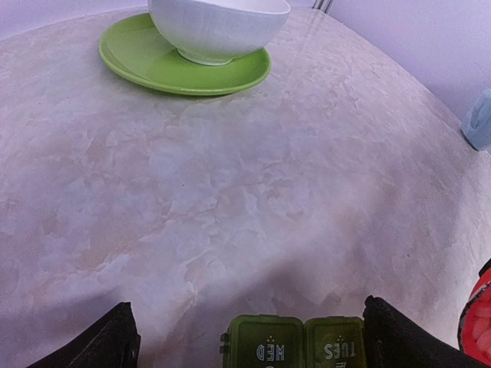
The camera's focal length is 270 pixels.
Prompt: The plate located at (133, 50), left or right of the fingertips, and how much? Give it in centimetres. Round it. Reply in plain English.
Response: To line the gripper up with the plate, it needs to move 10 cm left.

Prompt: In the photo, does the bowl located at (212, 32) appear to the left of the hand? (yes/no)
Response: Yes.

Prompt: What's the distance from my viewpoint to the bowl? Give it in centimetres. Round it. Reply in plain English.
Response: From the viewpoint of this photo, the bowl is 16 cm away.

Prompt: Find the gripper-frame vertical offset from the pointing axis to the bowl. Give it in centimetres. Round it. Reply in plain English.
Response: To bring the jaws onto the bowl vertically in the wrist view, the gripper should travel 11 cm up.

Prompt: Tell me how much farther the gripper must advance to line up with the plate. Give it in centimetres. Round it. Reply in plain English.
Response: The axial distance from the jaws to the plate is 16 cm.

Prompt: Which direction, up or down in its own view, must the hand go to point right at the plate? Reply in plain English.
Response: To aim directly at the plate, the end effector must shift, in its own camera frame, up.

